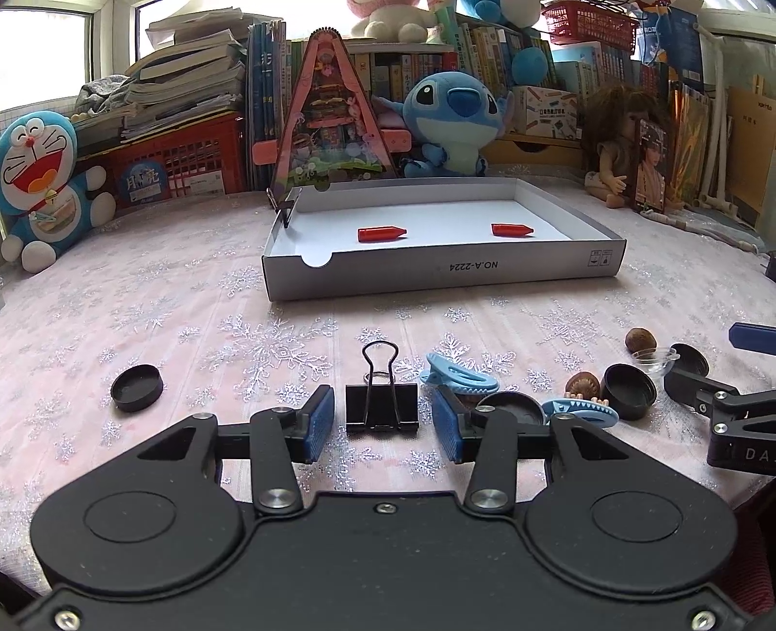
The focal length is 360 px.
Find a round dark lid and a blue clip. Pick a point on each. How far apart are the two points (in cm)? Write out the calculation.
Round dark lid: at (138, 386), depth: about 16.7 cm
Blue clip: at (461, 380), depth: about 16.8 cm
Difference across the image: about 17.7 cm
Depth difference = 16.8 - 16.7 = 0.1 cm
Straight-line distance = sqrt(difference across the image^2 + depth difference^2) = sqrt(17.7^2 + 0.1^2) = 17.7 cm
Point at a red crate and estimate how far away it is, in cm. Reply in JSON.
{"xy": [189, 156], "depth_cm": 49.1}
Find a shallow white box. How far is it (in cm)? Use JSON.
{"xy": [467, 250], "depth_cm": 24.7}
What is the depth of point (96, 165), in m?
0.432
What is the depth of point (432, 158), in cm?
47.6
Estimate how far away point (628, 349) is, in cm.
19.7
